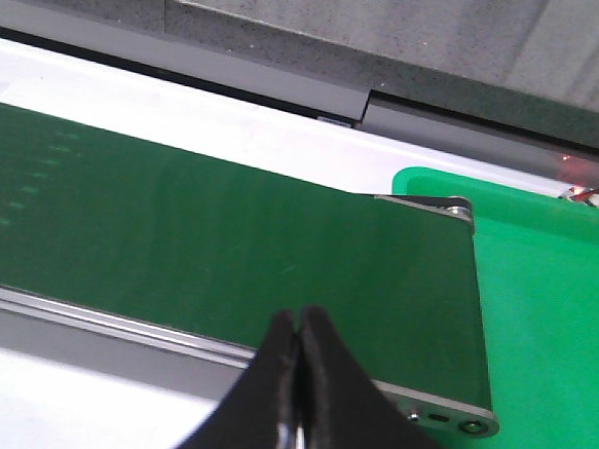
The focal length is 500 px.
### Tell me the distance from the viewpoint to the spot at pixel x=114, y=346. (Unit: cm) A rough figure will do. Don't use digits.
Thirty-three centimetres

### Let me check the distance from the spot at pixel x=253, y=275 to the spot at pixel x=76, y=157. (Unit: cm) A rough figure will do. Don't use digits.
Fifteen centimetres

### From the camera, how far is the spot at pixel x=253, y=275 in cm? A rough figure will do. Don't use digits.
Thirty-one centimetres

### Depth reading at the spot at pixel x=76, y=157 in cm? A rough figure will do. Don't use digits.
Thirty-five centimetres

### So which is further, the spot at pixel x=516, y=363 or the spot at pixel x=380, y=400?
The spot at pixel x=516, y=363

